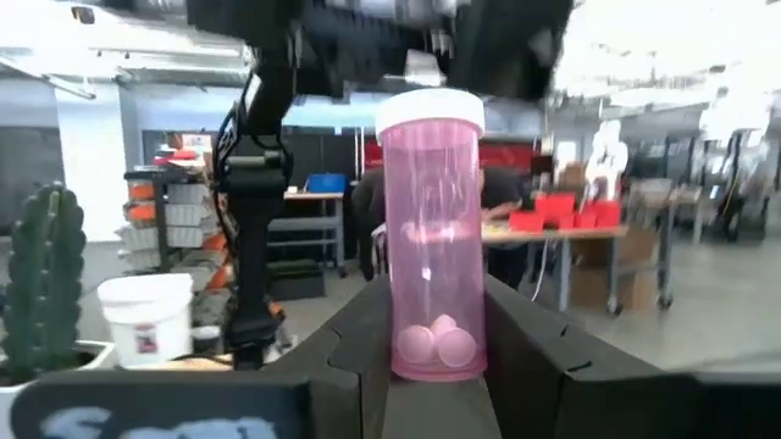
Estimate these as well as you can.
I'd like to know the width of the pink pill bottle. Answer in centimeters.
2.2 cm
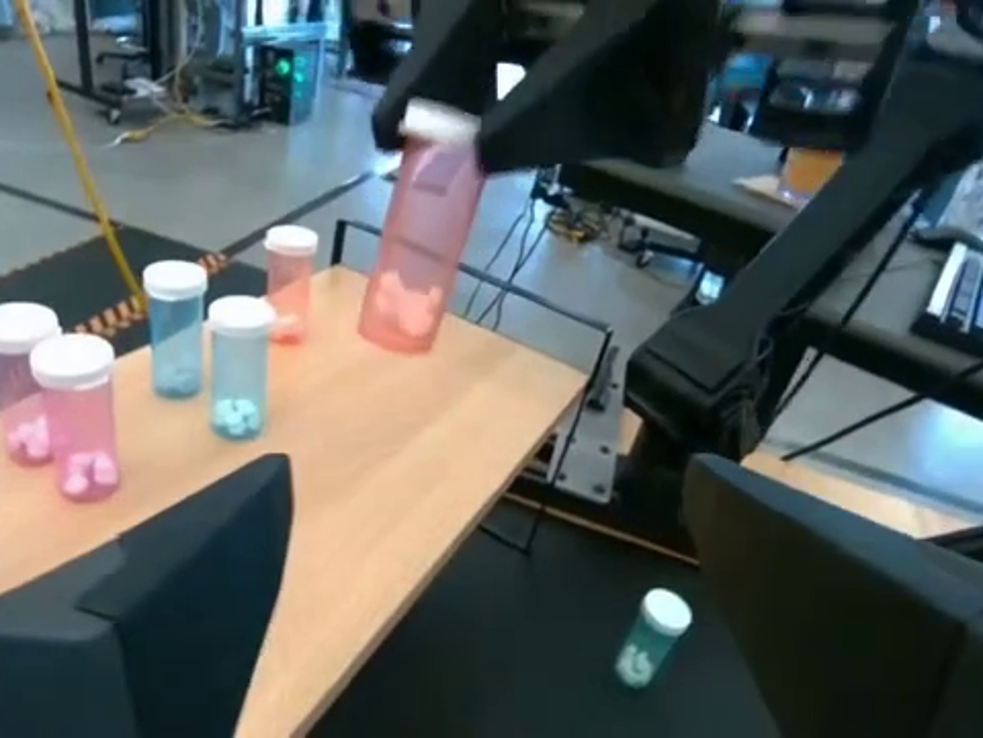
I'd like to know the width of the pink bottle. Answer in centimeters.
2.3 cm
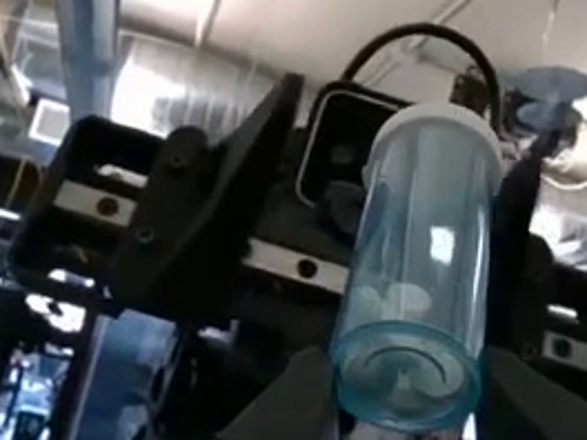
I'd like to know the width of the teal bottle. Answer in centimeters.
2.2 cm
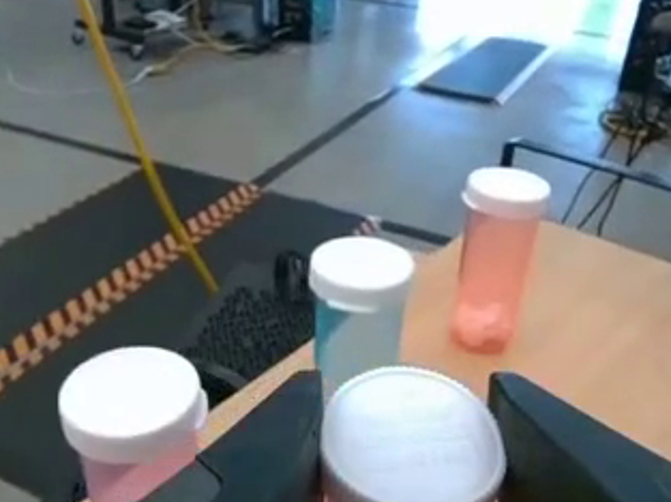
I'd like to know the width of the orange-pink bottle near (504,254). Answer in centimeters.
2.4 cm
